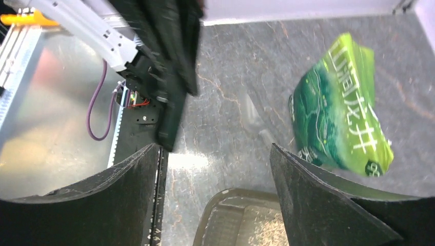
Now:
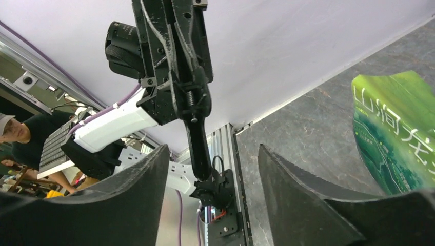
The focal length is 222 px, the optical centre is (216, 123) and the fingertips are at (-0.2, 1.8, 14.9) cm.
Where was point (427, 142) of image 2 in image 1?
[365, 111]
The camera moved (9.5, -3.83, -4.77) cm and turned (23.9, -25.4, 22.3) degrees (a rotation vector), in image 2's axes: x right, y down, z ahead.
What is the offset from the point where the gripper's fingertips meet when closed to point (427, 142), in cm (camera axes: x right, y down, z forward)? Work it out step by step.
Match in image 1: (365, 111)
Lens distortion: small
With the camera's turn undone = (365, 111) rotated by (-23.9, 25.4, -22.3) degrees = (580, 107)
Disparity in x = 580 - 427 = 153 px
Pixels from centre = 580 - 216 = 364 px
Depth = (focal length * move right - pixels from centre * move ahead) / disparity = (222 * 9.5 - 364 * (-4.77)) / 153 = (2109 - (-1736.28)) / 153 = 3845.28 / 153 = 25.1 cm
Right of the camera ~ 24.1 cm
Down from the camera ~ 2.2 cm
Offset = (right, down, depth) - fingertips = (24.1, 2.2, 25.1) - (-0.2, 1.8, 14.9) = (24.3, 0.4, 10.2) cm
Between the fingers? no
